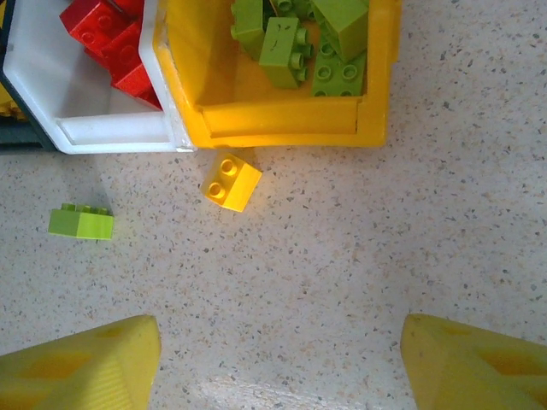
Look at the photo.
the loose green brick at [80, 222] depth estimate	0.243 m
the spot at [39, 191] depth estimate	0.306 m
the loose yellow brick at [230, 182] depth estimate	0.207 m
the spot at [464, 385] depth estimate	0.064 m
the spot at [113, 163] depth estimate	0.280 m
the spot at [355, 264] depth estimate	0.204 m
